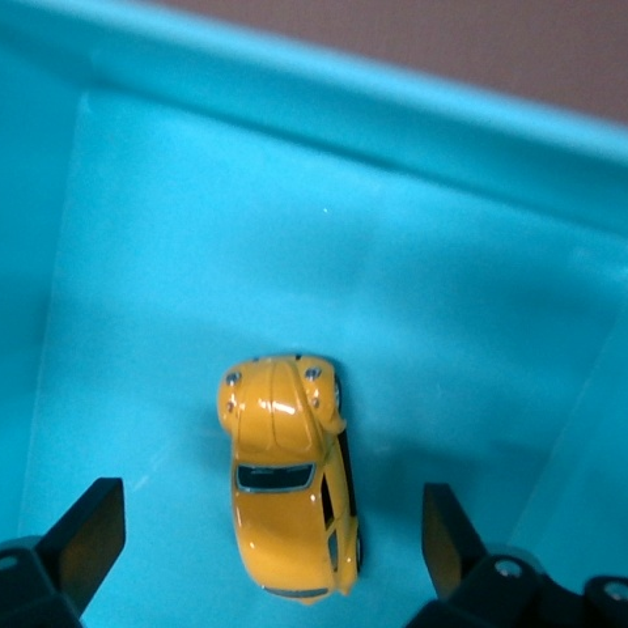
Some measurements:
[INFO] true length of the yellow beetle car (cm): 9.9
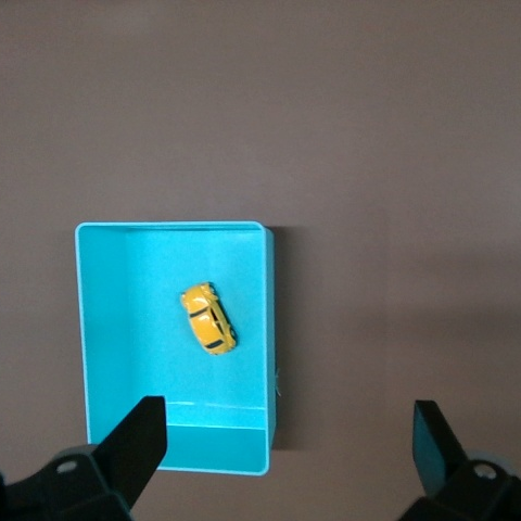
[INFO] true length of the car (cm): 10.3
